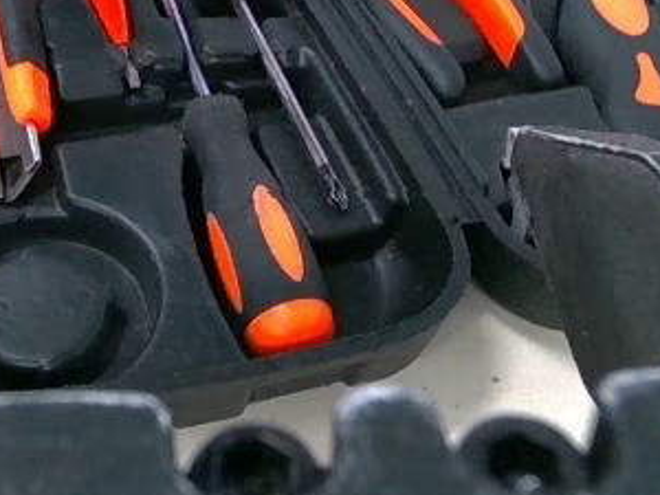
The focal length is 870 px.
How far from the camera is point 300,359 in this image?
0.19 m

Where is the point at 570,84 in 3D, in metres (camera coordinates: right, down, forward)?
(0.075, -0.052, 0.285)

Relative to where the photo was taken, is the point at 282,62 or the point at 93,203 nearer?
the point at 93,203

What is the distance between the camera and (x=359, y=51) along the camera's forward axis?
266 mm

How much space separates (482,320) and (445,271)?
31 millimetres

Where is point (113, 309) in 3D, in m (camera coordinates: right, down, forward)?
(-0.052, 0.015, 0.206)

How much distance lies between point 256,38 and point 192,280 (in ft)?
0.32

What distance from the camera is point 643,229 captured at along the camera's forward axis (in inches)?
3.19

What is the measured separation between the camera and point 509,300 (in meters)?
0.24

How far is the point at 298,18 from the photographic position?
278 mm

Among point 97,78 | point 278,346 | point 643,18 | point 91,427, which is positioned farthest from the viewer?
point 643,18

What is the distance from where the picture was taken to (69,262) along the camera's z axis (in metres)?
0.21

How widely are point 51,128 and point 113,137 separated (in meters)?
0.02

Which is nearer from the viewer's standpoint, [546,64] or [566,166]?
[566,166]

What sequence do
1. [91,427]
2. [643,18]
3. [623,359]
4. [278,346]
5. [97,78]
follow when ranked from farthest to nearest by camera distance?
[643,18], [97,78], [278,346], [623,359], [91,427]

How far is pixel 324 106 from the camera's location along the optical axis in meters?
0.26

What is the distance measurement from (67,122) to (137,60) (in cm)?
2.9

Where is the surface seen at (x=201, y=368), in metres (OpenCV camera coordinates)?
(-0.028, 0.025, 0.187)

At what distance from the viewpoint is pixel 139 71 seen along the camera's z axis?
25.4cm

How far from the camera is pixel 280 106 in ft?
0.87

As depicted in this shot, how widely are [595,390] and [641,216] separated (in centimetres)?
2.1

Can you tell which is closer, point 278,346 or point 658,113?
point 278,346

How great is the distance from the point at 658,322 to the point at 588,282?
0.01 metres
